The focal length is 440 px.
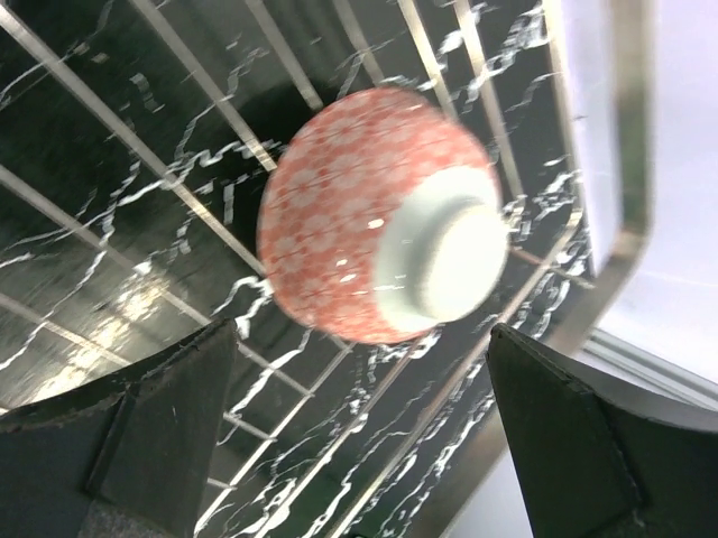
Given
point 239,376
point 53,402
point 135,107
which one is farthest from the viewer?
point 239,376

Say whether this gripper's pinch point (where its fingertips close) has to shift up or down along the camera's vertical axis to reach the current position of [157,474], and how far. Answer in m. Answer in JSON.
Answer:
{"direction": "down", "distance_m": 0.024}

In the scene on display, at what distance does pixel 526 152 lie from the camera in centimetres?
31.6

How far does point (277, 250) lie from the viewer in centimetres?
16.9

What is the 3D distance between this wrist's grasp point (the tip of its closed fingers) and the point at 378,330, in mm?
29

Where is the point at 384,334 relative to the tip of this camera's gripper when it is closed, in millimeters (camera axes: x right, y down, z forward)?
(10, 6, 33)

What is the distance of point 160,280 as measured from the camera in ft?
0.60

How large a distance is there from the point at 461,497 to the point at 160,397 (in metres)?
0.15

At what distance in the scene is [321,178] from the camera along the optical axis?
16.0 centimetres

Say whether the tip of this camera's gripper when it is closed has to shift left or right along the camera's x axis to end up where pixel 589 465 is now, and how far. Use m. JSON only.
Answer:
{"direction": "right", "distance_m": 0.043}

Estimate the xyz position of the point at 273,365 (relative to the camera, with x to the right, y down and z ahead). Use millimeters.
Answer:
(-49, 50, 240)

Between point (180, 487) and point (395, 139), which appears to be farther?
point (395, 139)

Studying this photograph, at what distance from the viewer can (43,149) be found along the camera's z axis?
0.14 metres

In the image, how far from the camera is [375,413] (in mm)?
317

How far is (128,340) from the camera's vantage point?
18.4cm

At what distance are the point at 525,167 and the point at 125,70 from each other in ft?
0.87

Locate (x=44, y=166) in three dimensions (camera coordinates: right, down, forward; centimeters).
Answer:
(-10.6, -3.6, 14.4)

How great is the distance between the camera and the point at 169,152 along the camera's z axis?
16.7cm

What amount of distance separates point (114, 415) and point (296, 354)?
170 millimetres

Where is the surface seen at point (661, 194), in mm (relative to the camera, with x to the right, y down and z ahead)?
(236, -63, 345)

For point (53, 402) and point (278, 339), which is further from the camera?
point (278, 339)

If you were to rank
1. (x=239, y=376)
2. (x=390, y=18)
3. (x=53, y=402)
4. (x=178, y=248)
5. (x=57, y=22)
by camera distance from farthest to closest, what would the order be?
(x=239, y=376) → (x=390, y=18) → (x=178, y=248) → (x=57, y=22) → (x=53, y=402)

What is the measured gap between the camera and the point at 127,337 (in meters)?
0.18

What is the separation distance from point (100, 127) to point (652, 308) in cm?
52.5

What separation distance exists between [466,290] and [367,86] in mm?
110

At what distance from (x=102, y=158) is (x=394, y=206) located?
0.343ft

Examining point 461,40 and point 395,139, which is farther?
point 461,40
